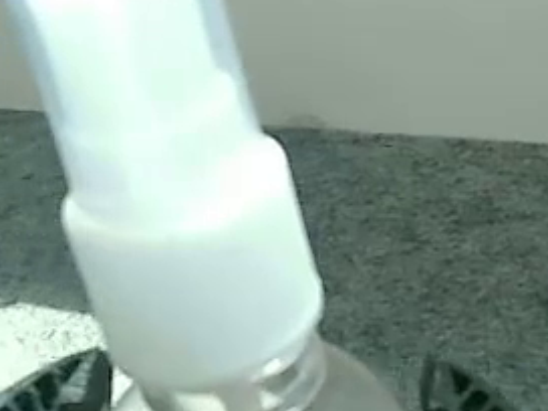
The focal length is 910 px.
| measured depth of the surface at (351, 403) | 106 millimeters |
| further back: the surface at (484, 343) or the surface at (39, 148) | The surface at (39, 148) |
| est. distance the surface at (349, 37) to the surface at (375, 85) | 19 millimeters |
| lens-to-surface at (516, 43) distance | 276 millimeters |
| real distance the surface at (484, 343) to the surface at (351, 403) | 133 millimeters |
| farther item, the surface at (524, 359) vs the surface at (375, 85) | The surface at (375, 85) |
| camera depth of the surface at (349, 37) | 293 millimeters |
